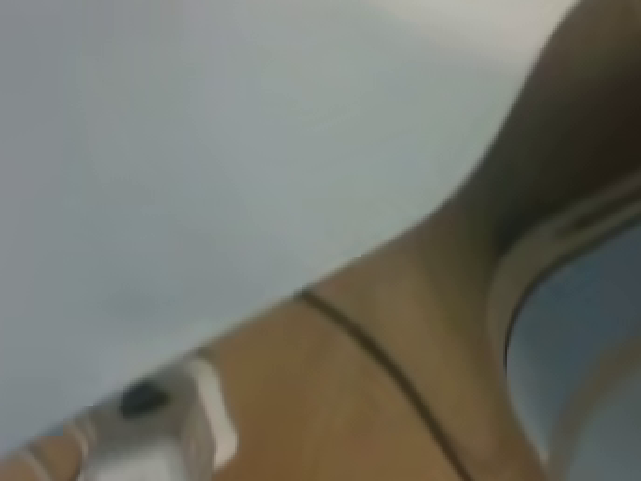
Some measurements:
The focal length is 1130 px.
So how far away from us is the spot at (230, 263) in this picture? Roughly 23.5 centimeters from the viewpoint.
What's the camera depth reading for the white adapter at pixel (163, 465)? It's about 93.1 centimeters away.
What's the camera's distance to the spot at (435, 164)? I'd estimate 22.8 centimeters.
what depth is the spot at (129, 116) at Roughly 22.8 centimeters from the viewpoint.
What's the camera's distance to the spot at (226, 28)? 22.4 centimeters from the camera.
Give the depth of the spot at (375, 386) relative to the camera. The camera is 103.7 centimeters from the spot at (375, 386).
